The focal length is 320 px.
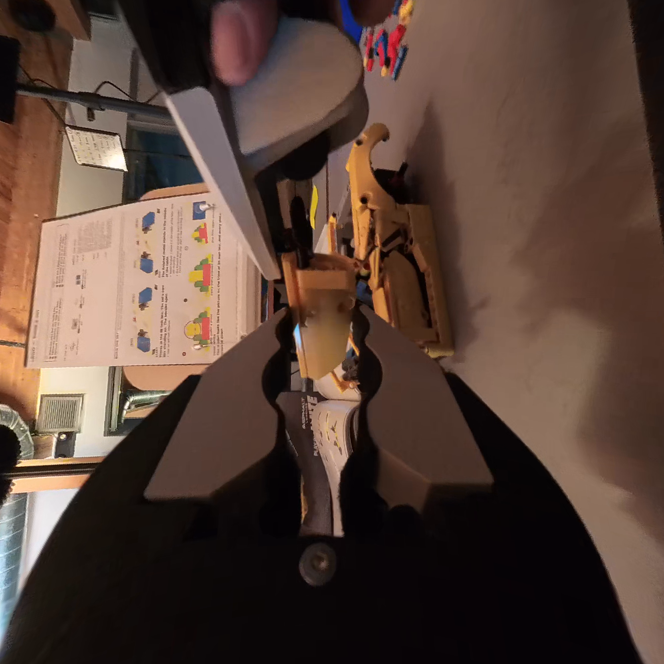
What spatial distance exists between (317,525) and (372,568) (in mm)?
486

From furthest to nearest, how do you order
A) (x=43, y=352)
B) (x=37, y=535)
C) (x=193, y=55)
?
(x=37, y=535), (x=43, y=352), (x=193, y=55)

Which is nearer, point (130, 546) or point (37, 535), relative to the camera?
point (130, 546)

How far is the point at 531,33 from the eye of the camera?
14.0 centimetres

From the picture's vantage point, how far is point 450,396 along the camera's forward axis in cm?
8.7

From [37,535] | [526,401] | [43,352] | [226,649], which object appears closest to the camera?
[226,649]

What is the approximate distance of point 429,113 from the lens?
0.223 meters

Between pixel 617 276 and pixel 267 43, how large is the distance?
4.97 inches

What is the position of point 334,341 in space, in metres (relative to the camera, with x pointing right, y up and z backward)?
(0.001, -0.004, -0.140)

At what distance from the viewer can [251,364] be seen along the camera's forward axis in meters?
0.096

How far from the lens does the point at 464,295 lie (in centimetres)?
18.1

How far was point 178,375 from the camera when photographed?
19.89 inches

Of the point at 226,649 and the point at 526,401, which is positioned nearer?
the point at 226,649

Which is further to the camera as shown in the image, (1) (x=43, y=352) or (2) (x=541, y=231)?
(1) (x=43, y=352)

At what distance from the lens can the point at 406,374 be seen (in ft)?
0.306

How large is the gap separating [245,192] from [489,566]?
0.381 ft

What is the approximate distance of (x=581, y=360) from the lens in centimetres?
11.4

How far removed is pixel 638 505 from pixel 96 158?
3055 mm

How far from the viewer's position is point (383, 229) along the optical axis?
0.205m

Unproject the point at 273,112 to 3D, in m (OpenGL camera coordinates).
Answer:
(-0.018, 0.068, -0.101)

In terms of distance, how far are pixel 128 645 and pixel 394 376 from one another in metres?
0.074

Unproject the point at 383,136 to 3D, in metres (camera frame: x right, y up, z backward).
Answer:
(0.036, 0.137, -0.230)

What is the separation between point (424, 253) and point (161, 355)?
0.462 metres
